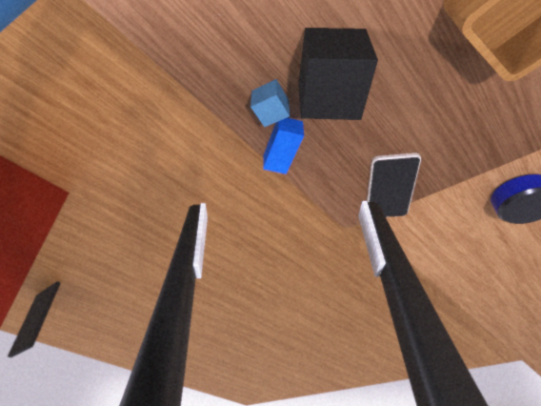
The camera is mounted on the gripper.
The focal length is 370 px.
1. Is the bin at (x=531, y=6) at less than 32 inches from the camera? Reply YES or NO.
YES
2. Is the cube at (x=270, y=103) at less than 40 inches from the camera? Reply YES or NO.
YES
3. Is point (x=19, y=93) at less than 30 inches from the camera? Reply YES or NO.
NO
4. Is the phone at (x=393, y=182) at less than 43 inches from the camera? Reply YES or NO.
YES
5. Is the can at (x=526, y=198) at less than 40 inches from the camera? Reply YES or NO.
YES
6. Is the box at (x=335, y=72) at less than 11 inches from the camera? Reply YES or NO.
NO
